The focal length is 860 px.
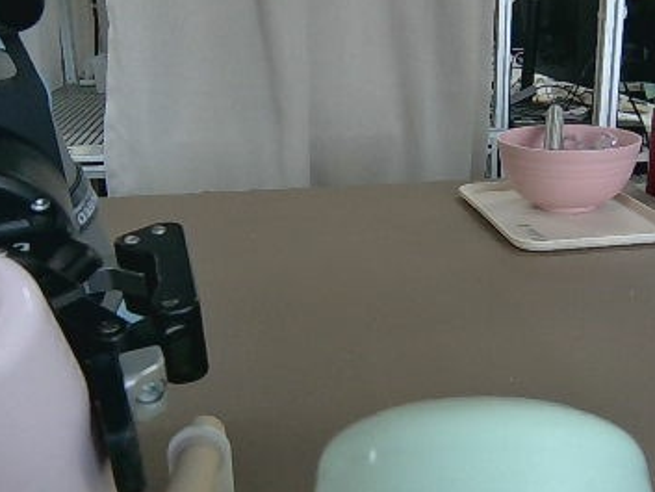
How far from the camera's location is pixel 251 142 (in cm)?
187.6

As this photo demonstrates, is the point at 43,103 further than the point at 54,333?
Yes

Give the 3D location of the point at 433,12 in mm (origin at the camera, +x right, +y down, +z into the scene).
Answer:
(228, -503, 1836)

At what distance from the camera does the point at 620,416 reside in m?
0.626

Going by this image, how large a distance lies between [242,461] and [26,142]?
0.358 m

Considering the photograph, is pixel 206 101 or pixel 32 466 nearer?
pixel 32 466

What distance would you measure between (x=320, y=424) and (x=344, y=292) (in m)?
0.275

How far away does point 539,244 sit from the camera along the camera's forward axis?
100.4 centimetres

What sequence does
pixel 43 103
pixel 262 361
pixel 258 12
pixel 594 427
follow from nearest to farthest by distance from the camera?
1. pixel 594 427
2. pixel 43 103
3. pixel 262 361
4. pixel 258 12

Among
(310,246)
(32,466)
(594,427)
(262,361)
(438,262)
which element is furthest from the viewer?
(310,246)

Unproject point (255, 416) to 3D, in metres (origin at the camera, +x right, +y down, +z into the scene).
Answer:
(-0.054, 0.130, 0.657)

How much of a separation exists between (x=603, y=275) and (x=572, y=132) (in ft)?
1.262

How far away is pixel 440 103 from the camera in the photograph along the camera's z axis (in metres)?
1.876

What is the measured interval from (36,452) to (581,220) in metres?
0.981

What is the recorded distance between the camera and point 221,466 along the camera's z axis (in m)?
0.283

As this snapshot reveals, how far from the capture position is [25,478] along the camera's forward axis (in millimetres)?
209

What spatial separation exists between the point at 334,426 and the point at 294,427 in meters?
0.030

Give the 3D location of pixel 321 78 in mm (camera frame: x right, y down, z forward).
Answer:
(-11, -362, 1870)

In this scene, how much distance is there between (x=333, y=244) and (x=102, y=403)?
0.832 meters

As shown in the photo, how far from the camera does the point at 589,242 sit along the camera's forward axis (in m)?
1.005

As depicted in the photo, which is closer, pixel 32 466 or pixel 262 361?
pixel 32 466

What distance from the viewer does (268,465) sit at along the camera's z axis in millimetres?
591

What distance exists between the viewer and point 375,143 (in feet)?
6.261
